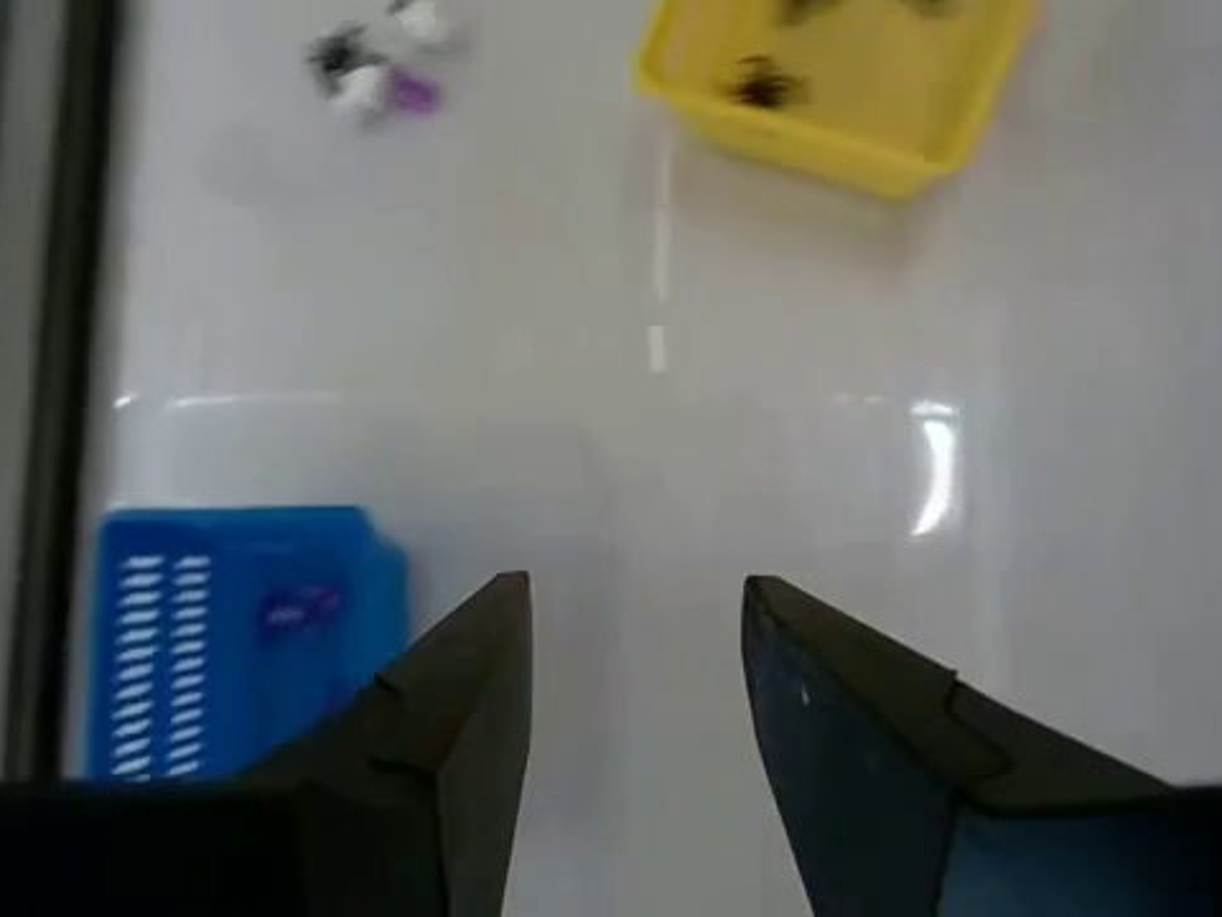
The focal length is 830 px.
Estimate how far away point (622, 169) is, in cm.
33.2
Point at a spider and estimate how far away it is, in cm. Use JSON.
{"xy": [770, 87], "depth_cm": 31.8}
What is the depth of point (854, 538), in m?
0.30
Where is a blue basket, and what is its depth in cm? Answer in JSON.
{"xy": [248, 597], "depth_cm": 34.8}
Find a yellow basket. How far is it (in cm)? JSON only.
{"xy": [899, 64], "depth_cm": 30.7}
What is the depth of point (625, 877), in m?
0.30
